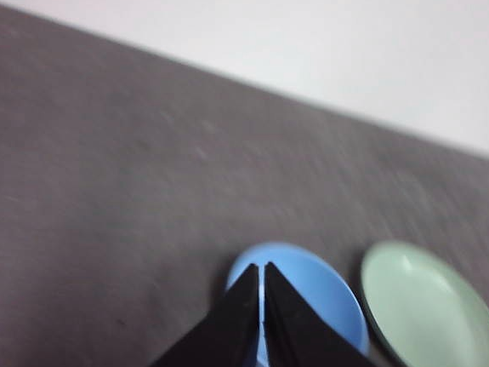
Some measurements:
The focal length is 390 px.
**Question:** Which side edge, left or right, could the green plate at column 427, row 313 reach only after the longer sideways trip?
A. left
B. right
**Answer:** A. left

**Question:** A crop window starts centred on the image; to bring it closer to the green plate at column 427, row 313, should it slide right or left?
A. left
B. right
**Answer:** B. right

